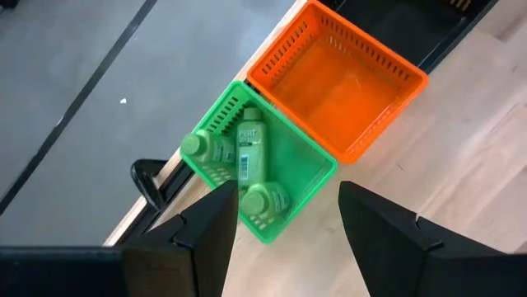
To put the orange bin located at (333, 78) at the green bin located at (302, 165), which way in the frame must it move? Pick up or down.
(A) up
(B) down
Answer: B
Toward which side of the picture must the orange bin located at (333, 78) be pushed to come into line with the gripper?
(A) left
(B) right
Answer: A
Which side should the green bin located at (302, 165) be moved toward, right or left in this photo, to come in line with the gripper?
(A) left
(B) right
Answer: A
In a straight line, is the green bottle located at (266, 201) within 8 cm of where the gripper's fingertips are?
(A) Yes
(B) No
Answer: B
